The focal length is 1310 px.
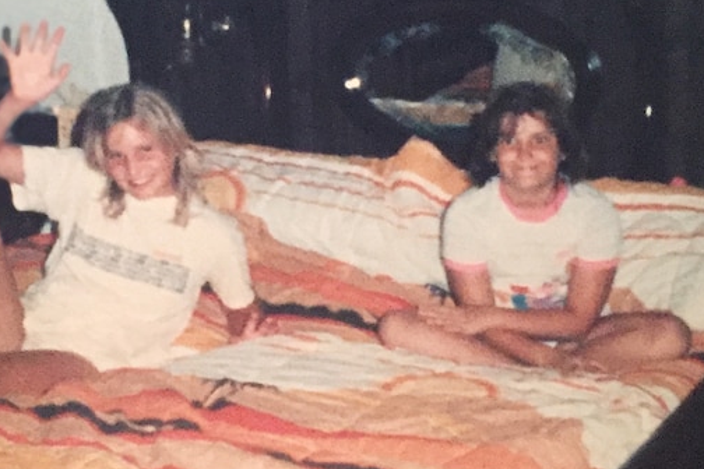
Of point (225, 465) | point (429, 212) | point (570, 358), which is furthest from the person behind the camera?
point (429, 212)

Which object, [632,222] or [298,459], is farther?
[632,222]

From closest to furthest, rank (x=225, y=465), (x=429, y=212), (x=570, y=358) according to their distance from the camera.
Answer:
(x=225, y=465) → (x=570, y=358) → (x=429, y=212)

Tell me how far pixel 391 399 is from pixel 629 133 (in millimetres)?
1028

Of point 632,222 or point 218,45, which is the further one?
point 218,45

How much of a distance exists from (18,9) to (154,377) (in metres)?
1.92

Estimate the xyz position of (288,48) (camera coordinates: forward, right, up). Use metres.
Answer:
(3.14, -0.15, 0.45)

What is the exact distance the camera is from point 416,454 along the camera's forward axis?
1873mm

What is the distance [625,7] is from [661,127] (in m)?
0.27

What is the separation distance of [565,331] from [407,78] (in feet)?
2.92

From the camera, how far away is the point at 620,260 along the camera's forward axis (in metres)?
2.61

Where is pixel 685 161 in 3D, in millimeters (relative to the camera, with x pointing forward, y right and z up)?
(2813, 702, 155)

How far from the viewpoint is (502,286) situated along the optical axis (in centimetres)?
251

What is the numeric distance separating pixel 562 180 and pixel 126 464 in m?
1.07

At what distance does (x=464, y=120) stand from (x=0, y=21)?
1.54m

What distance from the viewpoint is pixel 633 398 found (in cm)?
209

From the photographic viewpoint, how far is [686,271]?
254 centimetres

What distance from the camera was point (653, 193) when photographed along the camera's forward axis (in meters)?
2.71

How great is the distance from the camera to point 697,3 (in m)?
2.71

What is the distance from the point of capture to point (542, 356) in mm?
2321

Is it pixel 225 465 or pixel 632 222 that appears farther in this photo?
pixel 632 222

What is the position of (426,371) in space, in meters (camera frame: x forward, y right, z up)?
(2.26, 0.13, -0.24)

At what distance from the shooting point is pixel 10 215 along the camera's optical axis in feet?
11.0
